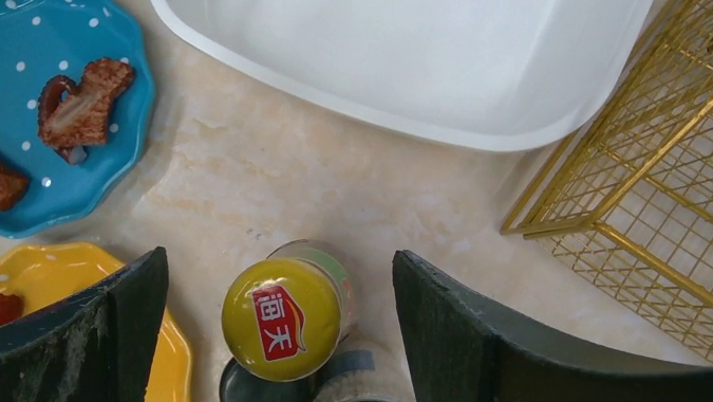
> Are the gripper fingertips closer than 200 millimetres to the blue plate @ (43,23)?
Nope.
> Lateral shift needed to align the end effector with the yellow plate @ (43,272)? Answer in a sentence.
Compared with the fingertips, the yellow plate @ (43,272) sits off to the side by 17.1 centimetres left.
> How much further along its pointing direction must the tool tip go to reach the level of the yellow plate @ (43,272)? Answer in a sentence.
The axial distance from the jaws to the yellow plate @ (43,272) is 8.6 centimetres.
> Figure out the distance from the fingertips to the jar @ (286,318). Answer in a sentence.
Distance from the claw tips to the jar @ (286,318) is estimated at 3.0 centimetres.
